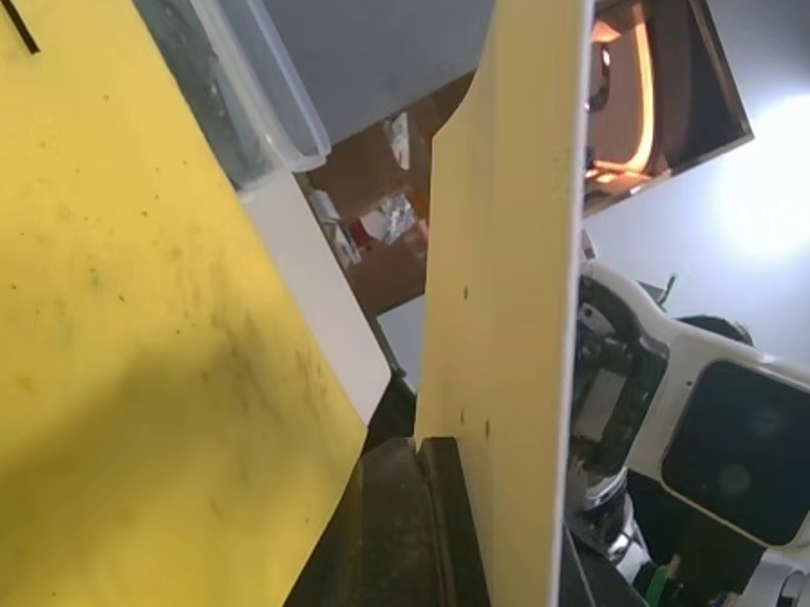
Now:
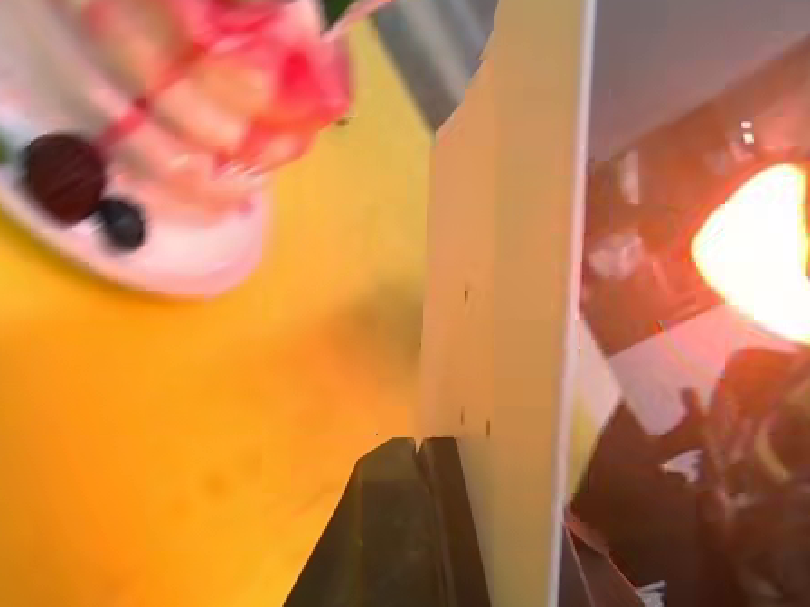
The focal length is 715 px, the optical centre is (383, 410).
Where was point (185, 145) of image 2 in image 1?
out of view
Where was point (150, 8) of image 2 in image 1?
out of view
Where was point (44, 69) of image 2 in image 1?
out of view
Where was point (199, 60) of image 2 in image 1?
out of view
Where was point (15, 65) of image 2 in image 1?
out of view
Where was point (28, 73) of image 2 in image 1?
out of view
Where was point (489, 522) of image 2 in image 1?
on the gripper
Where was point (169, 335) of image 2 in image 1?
out of view
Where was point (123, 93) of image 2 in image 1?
out of view
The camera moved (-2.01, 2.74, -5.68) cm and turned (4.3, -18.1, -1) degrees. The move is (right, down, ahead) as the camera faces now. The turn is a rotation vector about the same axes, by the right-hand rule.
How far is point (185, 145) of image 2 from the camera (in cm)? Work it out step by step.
Match in image 1: out of view, so can't triangulate
Estimated depth ≈ 17.9 cm
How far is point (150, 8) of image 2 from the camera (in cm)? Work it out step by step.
Match in image 1: out of view, so can't triangulate
Estimated depth ≈ 15.4 cm
